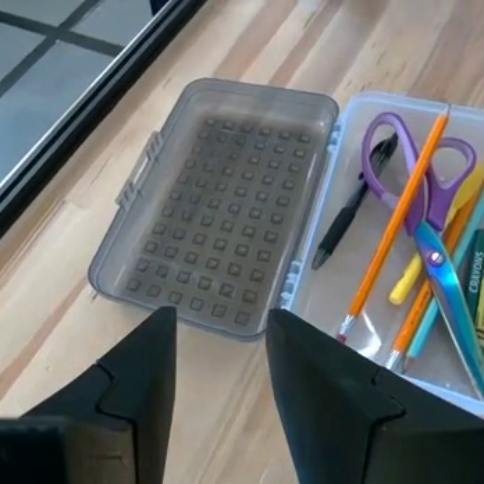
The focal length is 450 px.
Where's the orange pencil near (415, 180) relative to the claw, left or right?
right
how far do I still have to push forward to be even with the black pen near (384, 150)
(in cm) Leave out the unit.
26.5
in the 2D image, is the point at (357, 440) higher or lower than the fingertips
lower
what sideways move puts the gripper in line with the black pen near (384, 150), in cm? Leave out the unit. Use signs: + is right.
14.3
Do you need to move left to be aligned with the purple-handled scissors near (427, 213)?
no
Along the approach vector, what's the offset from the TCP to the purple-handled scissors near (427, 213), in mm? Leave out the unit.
203
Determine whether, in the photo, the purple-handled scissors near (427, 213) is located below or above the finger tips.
above
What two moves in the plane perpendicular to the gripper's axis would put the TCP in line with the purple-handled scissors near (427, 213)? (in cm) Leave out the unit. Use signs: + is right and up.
[15.3, -2.3]
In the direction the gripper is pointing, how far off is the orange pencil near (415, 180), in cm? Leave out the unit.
20.8
